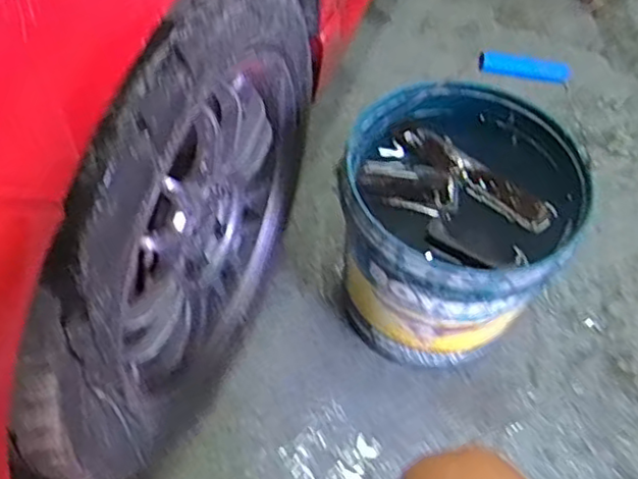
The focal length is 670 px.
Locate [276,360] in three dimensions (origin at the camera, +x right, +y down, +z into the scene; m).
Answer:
(-0.065, 0.185, 1.016)

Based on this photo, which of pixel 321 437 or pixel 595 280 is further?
pixel 595 280

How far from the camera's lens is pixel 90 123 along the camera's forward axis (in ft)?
1.434

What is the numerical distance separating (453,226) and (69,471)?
492 millimetres

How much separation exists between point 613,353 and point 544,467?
0.737ft

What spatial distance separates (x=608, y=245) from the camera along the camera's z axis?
120.2cm

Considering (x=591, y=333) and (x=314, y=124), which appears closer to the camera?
(x=591, y=333)

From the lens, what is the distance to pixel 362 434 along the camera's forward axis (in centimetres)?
96.2

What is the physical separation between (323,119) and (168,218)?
2.261 feet

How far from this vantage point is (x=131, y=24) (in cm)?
45.3

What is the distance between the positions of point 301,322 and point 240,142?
37.4 cm

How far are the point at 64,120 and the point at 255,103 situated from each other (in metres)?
0.400

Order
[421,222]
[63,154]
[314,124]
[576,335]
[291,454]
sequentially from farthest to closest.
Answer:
[314,124], [576,335], [291,454], [421,222], [63,154]

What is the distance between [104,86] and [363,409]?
676mm

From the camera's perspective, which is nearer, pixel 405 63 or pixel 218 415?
pixel 218 415

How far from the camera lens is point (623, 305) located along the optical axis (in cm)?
109.9

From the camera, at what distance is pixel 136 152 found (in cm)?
52.1

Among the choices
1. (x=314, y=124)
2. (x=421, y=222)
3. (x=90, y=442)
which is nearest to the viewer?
(x=90, y=442)

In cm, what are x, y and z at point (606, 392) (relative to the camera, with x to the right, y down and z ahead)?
(43.5, 23.2, 100.5)

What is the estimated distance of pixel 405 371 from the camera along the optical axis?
3.291 ft

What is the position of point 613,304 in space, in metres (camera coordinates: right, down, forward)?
(0.486, 0.107, 1.099)

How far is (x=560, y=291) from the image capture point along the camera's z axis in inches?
43.31

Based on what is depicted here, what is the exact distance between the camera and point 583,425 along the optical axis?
0.973 m
